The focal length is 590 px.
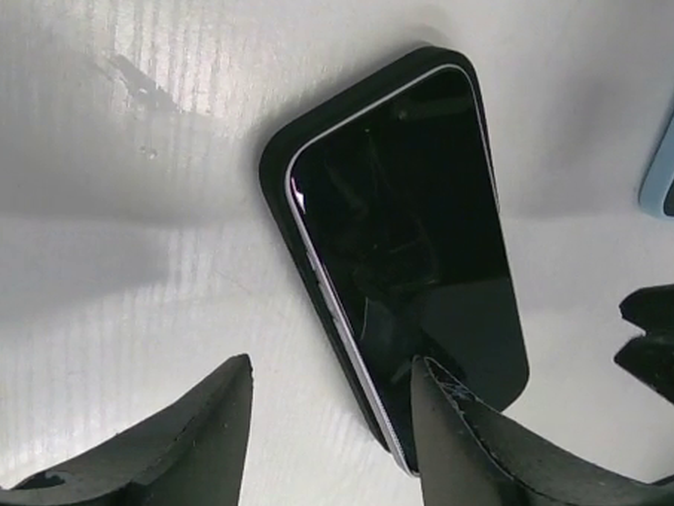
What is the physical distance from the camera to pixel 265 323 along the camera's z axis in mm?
189

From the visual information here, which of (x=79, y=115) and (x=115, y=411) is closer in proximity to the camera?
(x=79, y=115)

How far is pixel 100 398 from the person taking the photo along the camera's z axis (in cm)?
16.7

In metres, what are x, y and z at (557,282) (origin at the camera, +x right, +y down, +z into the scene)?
(0.102, 0.014, 0.270)

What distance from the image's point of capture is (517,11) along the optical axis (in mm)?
196

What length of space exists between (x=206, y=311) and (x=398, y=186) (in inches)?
2.72

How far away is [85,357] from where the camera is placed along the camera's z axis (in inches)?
6.28

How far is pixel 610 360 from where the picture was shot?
331 millimetres

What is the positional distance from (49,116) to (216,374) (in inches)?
2.74

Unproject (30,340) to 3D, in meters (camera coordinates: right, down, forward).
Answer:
(-0.080, 0.023, 0.150)

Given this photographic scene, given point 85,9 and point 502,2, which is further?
point 502,2

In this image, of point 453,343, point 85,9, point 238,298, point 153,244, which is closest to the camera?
point 85,9

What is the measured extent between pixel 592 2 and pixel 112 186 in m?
0.177

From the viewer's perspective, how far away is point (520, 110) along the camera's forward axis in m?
0.214

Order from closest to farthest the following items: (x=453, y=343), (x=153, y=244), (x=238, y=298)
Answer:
(x=153, y=244) < (x=238, y=298) < (x=453, y=343)

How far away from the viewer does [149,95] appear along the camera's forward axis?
14.4 centimetres

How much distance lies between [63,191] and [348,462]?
0.158 metres

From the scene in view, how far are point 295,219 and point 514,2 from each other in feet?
0.338

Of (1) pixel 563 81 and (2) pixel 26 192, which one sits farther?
(1) pixel 563 81

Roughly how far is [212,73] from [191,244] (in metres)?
0.046

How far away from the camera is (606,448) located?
37.8cm

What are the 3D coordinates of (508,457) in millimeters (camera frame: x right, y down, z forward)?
(24, 29, 81)

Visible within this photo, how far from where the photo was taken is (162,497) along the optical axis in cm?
7.2
